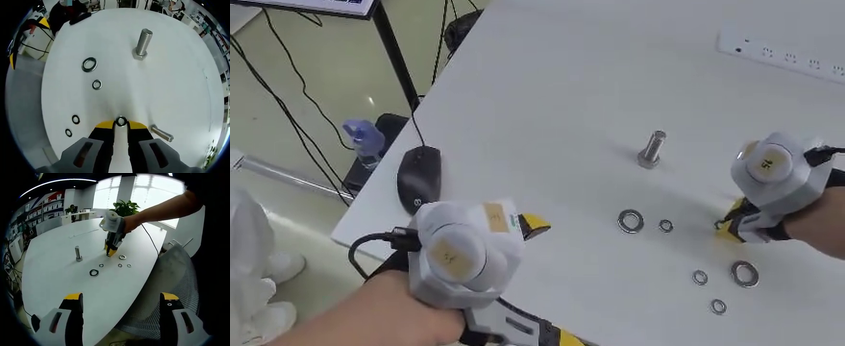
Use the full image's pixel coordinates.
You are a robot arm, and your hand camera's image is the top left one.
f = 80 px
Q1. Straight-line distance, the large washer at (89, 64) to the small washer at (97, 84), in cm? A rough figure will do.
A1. I get 5 cm.

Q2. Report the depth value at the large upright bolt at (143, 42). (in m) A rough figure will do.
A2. It's about 0.11 m away.

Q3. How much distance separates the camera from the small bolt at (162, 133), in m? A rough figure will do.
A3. Approximately 0.08 m.

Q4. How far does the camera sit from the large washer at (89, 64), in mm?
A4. The camera is 149 mm from the large washer at (89, 64).

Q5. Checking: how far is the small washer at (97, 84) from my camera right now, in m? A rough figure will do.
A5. Maybe 0.14 m.

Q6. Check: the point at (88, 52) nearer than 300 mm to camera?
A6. yes

